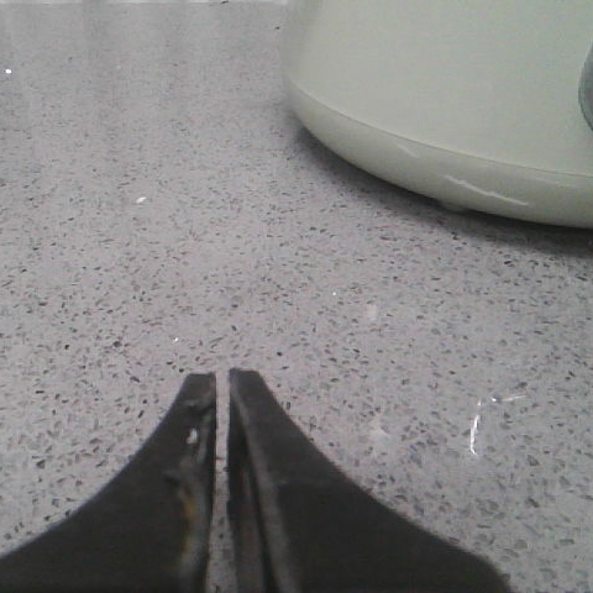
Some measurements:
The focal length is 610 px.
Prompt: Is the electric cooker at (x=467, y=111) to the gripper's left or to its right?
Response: right

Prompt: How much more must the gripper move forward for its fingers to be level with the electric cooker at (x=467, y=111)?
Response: about 13.0 cm

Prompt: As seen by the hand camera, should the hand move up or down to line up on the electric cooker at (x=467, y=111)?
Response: up

